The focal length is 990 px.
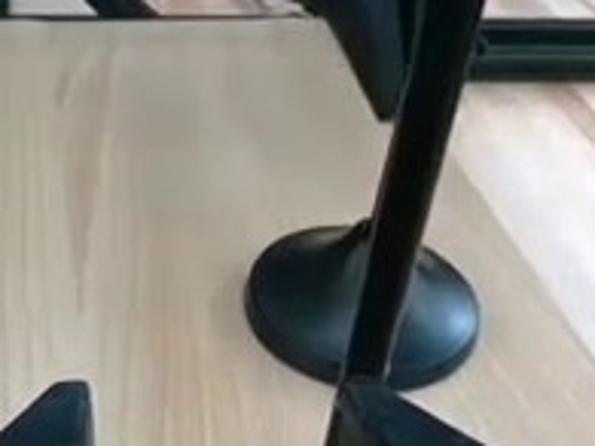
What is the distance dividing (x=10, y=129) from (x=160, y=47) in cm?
9.7

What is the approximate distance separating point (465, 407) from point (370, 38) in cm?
11.5

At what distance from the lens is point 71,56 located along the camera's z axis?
41.9cm

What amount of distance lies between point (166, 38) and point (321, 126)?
0.311ft

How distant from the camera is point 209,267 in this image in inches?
12.33

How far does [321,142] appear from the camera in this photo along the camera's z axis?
15.22 inches

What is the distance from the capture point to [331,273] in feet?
0.974

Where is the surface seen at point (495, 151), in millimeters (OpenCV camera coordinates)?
(129, -47, 698)

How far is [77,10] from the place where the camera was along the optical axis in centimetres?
66.1

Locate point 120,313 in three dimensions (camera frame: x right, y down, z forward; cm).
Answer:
(-5.3, 2.6, 28.9)

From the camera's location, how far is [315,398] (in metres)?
0.272

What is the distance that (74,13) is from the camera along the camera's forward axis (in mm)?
654

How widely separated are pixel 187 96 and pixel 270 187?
0.071 meters

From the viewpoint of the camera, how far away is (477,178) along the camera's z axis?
2.184 feet

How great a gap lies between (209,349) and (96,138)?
12.0cm

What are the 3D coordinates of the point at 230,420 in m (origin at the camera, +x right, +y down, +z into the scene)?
(-0.018, 0.052, 0.261)

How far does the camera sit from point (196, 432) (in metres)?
0.255
